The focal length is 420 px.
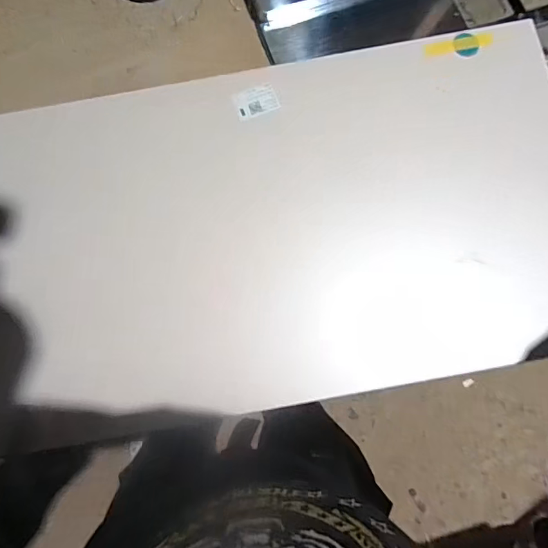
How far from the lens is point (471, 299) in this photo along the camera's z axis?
63.8 centimetres

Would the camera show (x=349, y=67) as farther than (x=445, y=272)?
No

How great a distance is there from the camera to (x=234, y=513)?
35.6 cm

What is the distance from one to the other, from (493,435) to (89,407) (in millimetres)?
1415

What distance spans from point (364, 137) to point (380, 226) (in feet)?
0.45

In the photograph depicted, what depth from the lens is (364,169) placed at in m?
0.64

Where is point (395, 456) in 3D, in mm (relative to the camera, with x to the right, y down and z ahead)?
(374, 569, 1507)

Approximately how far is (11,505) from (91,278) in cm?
26.8

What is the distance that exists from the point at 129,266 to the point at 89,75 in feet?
0.95

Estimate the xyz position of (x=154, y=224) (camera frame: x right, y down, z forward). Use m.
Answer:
(-0.177, -0.074, 0.588)

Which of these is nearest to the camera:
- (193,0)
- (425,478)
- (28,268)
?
(28,268)

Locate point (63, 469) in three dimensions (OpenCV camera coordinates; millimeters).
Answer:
(-260, 236, 512)

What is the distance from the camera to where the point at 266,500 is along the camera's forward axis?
14.89 inches

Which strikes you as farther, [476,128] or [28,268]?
[476,128]

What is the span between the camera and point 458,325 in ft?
2.08

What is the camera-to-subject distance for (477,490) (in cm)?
152.4

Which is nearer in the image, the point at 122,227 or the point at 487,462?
the point at 122,227

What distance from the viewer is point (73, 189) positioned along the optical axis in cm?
52.9

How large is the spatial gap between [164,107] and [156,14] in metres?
0.16

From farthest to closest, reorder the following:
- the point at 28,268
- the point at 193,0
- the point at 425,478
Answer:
the point at 425,478 → the point at 193,0 → the point at 28,268

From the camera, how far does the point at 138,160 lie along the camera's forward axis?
55.8 centimetres

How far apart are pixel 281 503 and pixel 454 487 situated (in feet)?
4.47

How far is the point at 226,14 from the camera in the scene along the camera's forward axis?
57.1 centimetres
